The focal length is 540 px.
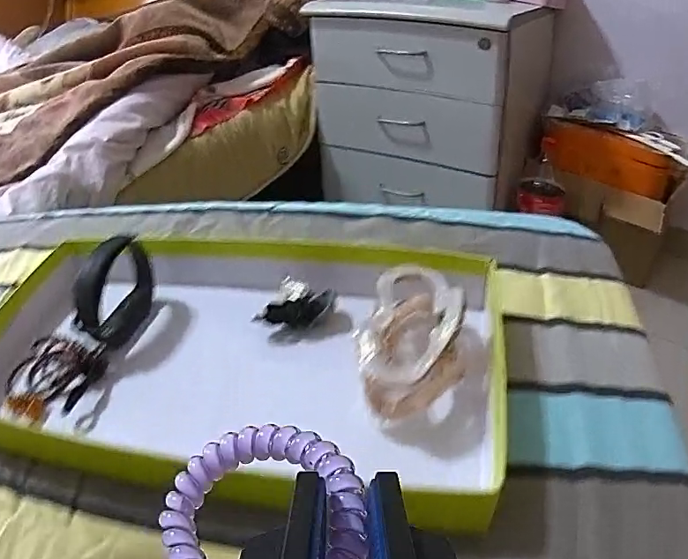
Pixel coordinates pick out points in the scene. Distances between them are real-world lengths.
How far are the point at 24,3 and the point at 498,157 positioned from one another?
1.965m

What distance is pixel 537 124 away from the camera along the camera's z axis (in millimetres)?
1197

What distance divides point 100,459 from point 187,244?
153 mm

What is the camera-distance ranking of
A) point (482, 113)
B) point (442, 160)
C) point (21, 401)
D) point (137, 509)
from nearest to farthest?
point (137, 509)
point (21, 401)
point (482, 113)
point (442, 160)

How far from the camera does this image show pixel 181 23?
1061 mm

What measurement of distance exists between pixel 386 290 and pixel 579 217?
97.9cm

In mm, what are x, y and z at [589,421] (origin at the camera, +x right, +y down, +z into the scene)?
(119, 65, 236)

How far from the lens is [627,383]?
254 mm

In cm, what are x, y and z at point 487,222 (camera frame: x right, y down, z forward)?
(10.5, -4.3, 38.9)

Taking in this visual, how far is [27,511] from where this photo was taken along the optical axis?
0.203 meters

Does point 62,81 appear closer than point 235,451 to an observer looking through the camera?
No

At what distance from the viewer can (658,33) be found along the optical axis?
1.027m

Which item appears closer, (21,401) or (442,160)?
(21,401)

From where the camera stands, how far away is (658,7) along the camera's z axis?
99.7 centimetres

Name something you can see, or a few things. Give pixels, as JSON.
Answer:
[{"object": "purple spiral hair tie", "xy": [243, 451]}]

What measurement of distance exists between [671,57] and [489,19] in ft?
1.876

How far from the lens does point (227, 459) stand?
12.9cm

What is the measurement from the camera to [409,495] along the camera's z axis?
180 mm
